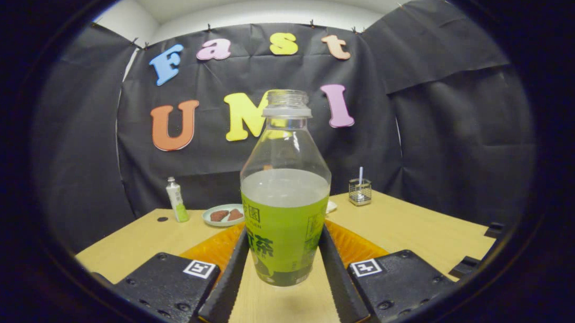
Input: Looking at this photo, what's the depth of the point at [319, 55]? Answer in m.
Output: around 0.857 metres
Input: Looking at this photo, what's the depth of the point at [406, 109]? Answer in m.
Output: around 0.811 metres
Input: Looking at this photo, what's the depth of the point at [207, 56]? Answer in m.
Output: around 0.759 metres
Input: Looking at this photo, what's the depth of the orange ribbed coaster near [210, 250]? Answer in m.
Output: around 0.091 metres
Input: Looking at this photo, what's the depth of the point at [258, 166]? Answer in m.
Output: around 0.103 metres
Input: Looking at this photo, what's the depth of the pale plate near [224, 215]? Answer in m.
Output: around 0.615 metres
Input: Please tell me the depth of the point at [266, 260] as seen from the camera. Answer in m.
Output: around 0.109 metres
